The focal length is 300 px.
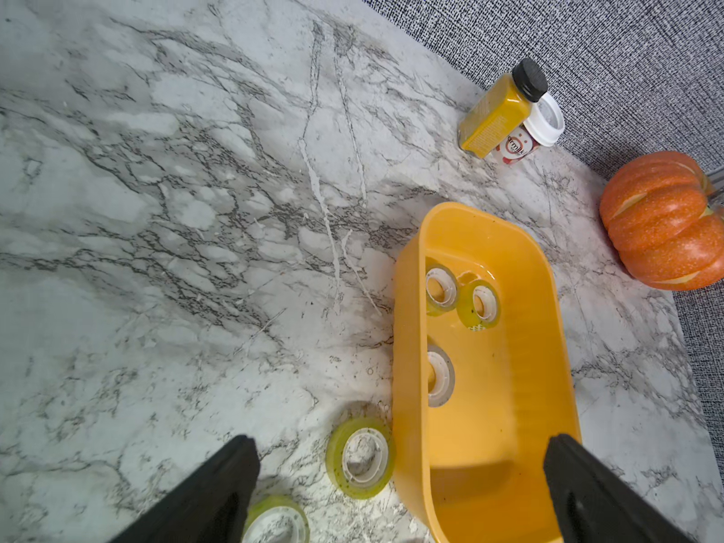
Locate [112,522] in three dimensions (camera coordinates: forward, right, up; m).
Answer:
(0.167, -0.125, -0.119)

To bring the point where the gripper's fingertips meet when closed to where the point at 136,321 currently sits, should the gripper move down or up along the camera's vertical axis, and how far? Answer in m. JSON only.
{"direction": "up", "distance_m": 0.024}

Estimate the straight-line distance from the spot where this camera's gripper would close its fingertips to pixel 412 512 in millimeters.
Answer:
150

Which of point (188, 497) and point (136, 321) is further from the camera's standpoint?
point (136, 321)

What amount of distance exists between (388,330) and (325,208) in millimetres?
113

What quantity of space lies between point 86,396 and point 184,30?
26.1 centimetres

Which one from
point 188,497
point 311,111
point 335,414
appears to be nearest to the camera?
point 188,497

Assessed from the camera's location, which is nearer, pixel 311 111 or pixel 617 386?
pixel 311 111

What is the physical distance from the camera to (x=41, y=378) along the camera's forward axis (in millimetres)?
174

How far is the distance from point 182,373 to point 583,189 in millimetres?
613

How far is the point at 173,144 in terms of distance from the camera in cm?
23.6

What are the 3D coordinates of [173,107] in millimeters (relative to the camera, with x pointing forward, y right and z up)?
(245, -138, 114)

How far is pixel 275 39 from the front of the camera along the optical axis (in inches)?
12.01

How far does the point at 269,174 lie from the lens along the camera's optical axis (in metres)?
0.260

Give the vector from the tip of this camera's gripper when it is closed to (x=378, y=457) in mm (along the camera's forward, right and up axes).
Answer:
(124, 2, -74)

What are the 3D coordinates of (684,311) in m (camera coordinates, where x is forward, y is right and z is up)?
(0.548, 0.659, -0.077)

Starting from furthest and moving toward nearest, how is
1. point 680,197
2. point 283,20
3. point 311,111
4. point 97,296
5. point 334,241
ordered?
point 680,197 → point 283,20 → point 311,111 → point 334,241 → point 97,296

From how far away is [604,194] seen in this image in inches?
18.56

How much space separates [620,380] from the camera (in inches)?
15.02

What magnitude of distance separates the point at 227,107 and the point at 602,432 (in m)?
0.511

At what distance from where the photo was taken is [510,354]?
11.62 inches

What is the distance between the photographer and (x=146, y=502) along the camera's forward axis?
0.571 ft

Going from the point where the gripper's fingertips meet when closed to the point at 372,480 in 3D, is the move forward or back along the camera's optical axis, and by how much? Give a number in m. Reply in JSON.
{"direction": "forward", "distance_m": 0.113}

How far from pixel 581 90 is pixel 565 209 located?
7.27 inches

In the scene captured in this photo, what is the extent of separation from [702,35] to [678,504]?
1.973 feet

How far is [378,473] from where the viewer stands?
0.688 ft
